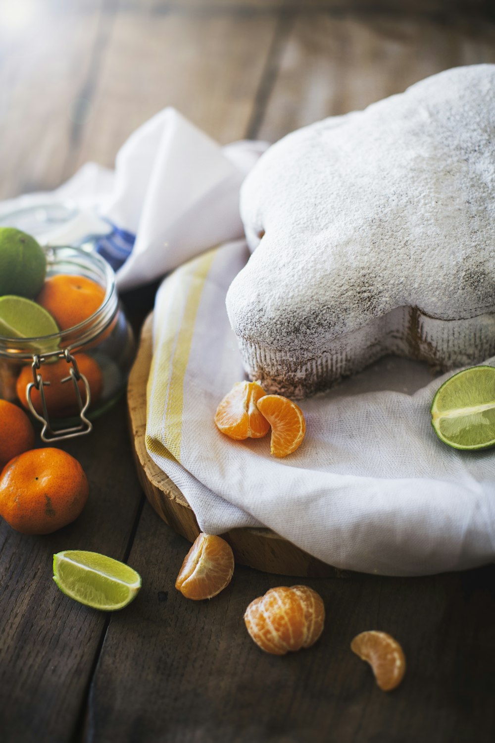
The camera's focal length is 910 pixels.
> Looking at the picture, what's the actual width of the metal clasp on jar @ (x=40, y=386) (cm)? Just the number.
3.9
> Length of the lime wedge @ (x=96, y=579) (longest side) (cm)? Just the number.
4.8
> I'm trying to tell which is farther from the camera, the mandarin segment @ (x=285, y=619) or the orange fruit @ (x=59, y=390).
orange fruit
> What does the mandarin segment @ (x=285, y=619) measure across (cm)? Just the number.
4.2
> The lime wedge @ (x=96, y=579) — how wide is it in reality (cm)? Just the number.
2.9
